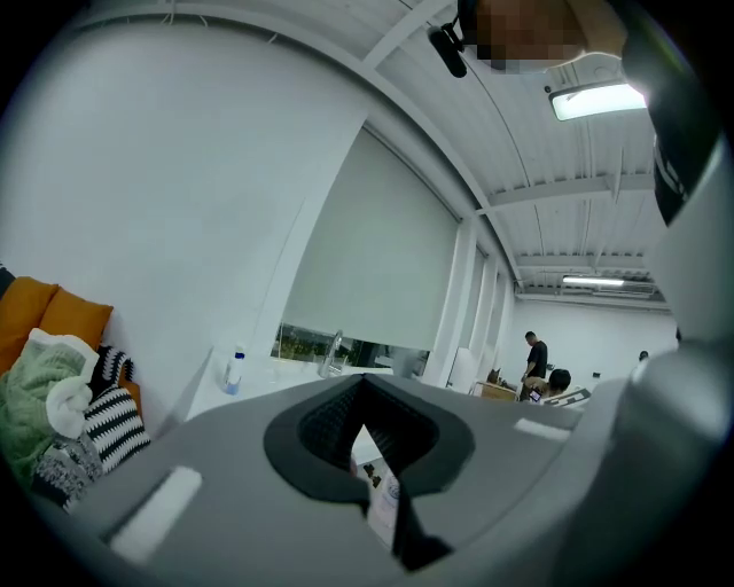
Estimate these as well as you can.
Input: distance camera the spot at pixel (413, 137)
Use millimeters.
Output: approx. 1177 millimeters
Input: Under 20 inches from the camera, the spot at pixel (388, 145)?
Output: nope
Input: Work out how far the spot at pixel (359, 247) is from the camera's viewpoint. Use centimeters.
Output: approx. 112 centimeters
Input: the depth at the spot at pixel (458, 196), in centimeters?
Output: approx. 165 centimeters
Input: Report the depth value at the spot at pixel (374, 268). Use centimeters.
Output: approx. 120 centimeters
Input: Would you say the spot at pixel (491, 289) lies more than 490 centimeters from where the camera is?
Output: nope
